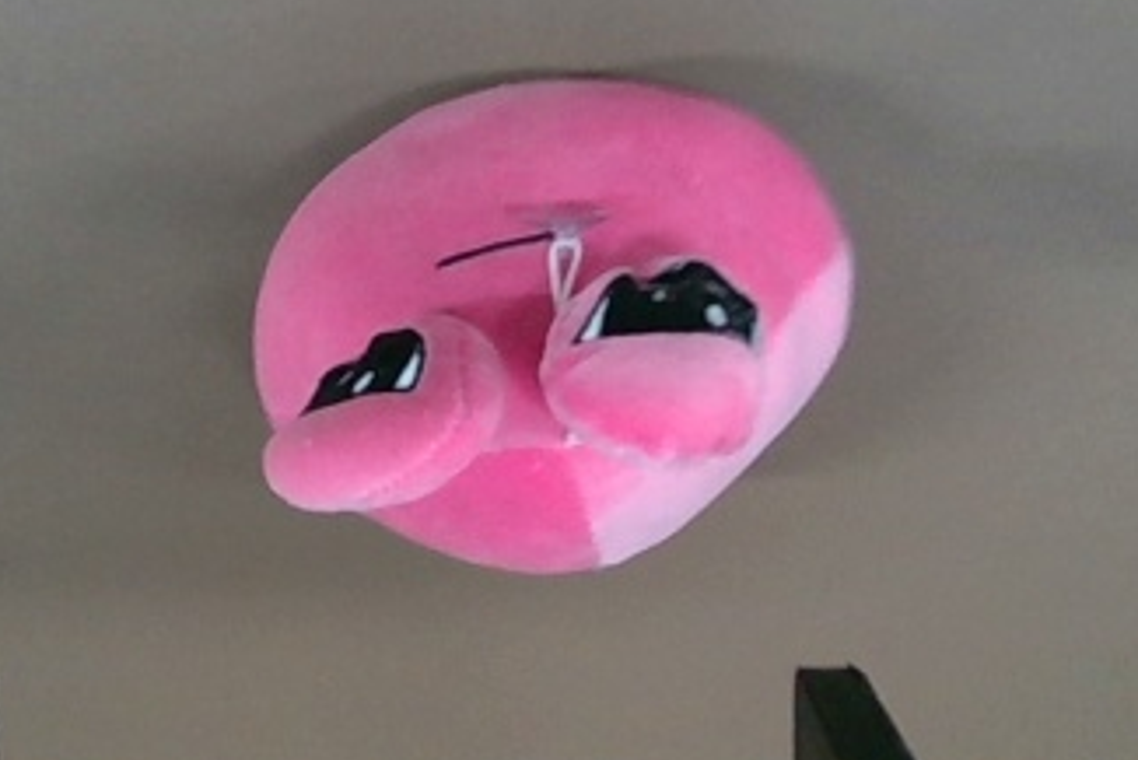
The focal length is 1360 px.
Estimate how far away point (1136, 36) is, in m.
0.444
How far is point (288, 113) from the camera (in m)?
0.498
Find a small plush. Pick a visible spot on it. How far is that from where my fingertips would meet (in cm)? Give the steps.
Where the fingertips would meet: pixel (399, 695), depth ≈ 16.4 cm
Small plush: pixel (554, 302), depth ≈ 35.0 cm
Forward = object depth - fingertip depth = 35.0 - 16.4 = 18.6 cm
Right of the fingertips ≈ 2.8 cm
Down from the fingertips ≈ -3.4 cm
Distance = √(forward² + right² + down²) = √(18.6² + 2.8² + (-3.4)²) = 19.1 cm
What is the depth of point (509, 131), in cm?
40.6
